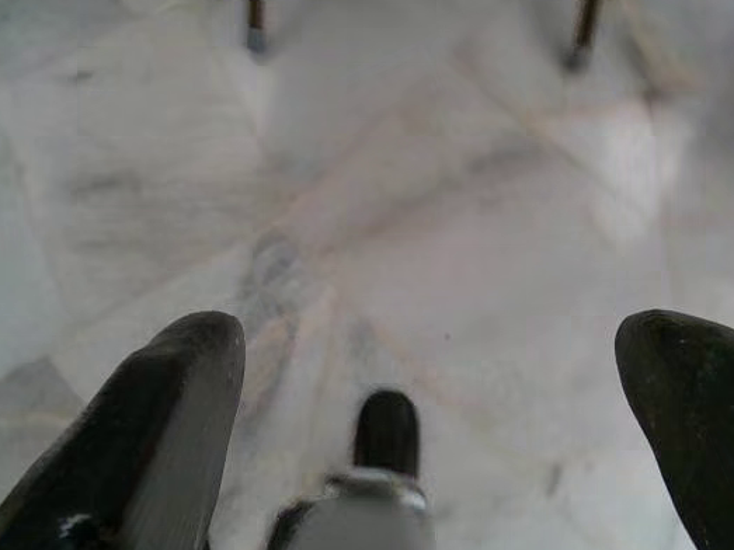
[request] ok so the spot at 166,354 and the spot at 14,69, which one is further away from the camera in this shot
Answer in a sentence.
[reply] Of the spot at 166,354 and the spot at 14,69, the one with the larger depth is the spot at 14,69.
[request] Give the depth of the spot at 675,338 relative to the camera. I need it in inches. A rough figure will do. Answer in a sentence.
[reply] Relative to the camera, the spot at 675,338 sits at a depth of 3 inches.
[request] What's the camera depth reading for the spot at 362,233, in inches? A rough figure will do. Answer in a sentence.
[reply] From the lens, the spot at 362,233 is about 28 inches away.
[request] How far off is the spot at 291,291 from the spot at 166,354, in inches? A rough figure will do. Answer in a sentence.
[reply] Between the spot at 166,354 and the spot at 291,291, the distance is 24 inches.
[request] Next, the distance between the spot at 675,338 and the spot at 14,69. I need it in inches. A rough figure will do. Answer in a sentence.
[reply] In the real scene, the spot at 675,338 and the spot at 14,69 are separated by 39 inches, point to point.
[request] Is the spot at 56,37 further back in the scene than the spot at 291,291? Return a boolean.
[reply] True
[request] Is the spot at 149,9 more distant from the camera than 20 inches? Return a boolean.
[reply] True
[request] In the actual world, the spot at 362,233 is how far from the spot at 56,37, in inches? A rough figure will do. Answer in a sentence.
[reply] The 3D distance between the spot at 362,233 and the spot at 56,37 comes to 22 inches.
